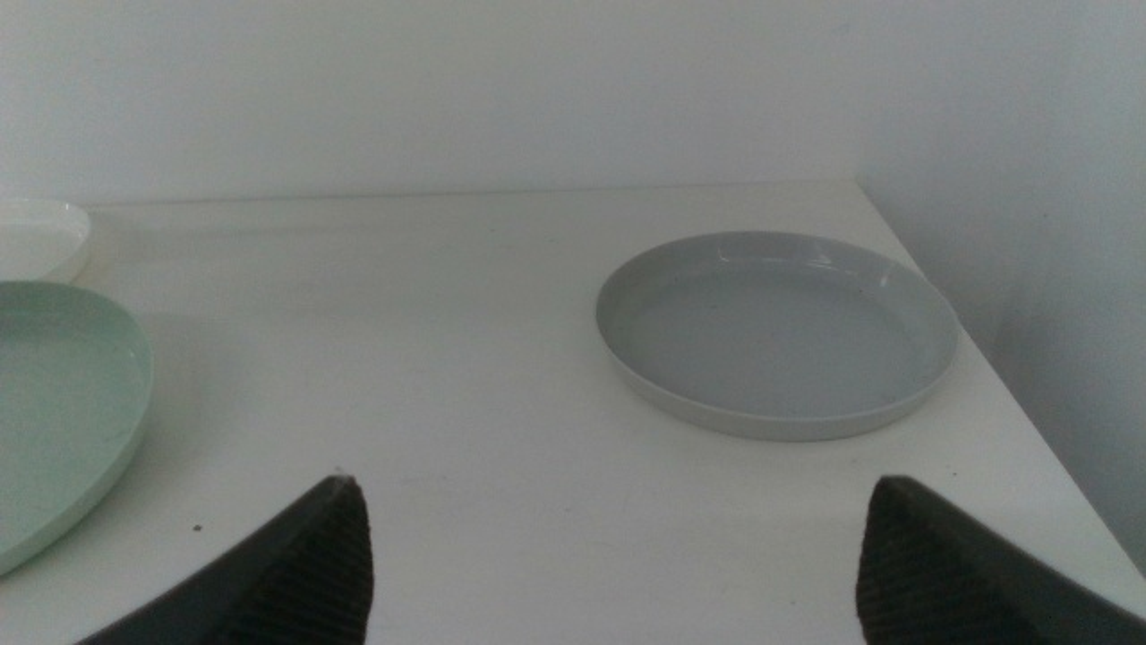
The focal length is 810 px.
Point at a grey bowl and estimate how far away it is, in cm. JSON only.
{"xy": [774, 332], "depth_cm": 44.0}
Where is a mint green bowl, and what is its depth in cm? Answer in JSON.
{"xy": [54, 421], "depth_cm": 38.8}
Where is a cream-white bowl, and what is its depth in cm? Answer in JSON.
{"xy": [36, 235], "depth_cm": 55.5}
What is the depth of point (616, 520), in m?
0.333
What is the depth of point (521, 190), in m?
0.625
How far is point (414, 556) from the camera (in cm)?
31.9
